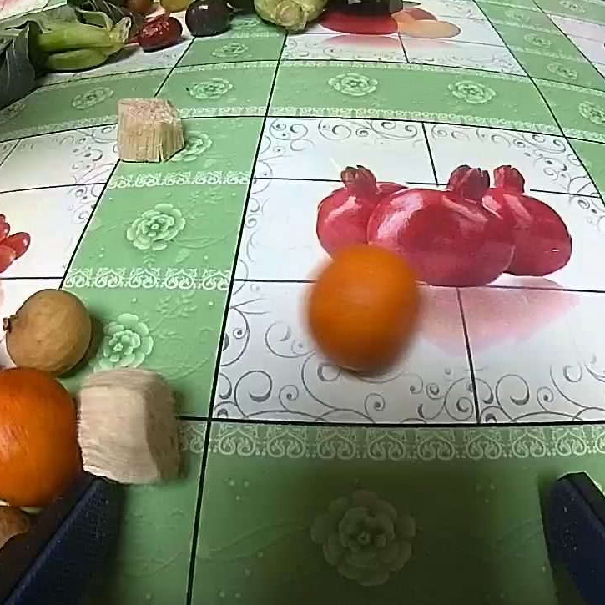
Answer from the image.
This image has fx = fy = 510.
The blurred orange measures 27 mm across.
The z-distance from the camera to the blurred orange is 113 mm.
